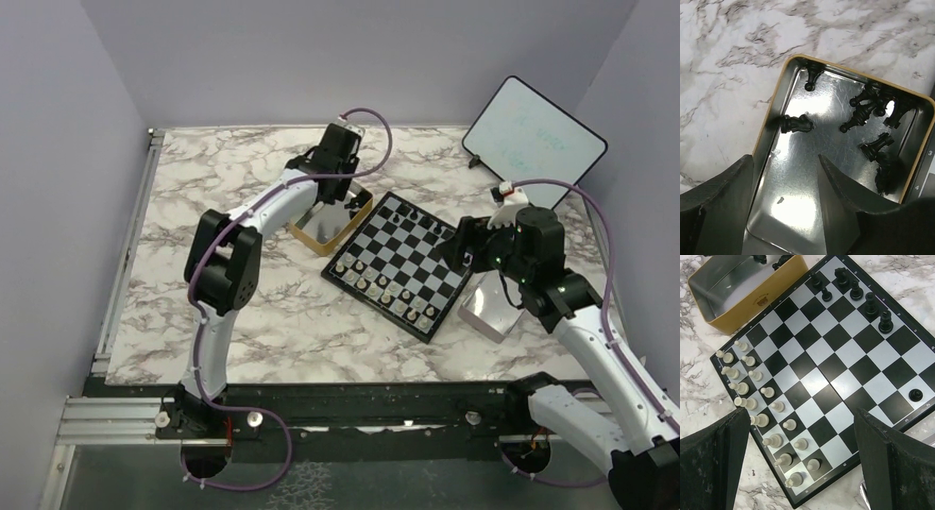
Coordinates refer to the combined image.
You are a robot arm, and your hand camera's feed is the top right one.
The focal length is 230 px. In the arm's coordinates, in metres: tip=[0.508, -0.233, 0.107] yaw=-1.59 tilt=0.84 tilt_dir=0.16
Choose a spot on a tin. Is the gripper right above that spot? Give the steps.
Tin: pixel (831, 95)
Where the gripper would land: (803, 145)
Offset right in the image ≈ 0.027 m
Offset up in the image ≈ 0.048 m
Image right, in the arm's axes = (cos(yaw), sin(yaw)) = (cos(-1.59), sin(-1.59)) = (-0.019, -1.000)
Image up, in the arm's axes = (-sin(yaw), cos(yaw)) = (1.000, -0.019)
Move = offset right × image right + offset up × image up = 0.027 × (-0.019, -1.000) + 0.048 × (1.000, -0.019) = (0.047, -0.028) m
Target = tip + move = (0.508, -0.233) + (0.047, -0.028) = (0.555, -0.261) m
Distance to move = √(0.047² + (-0.028)²) = 0.055 m
Lined up (within 0.02 m)? 0.055 ≥ 0.02, so no
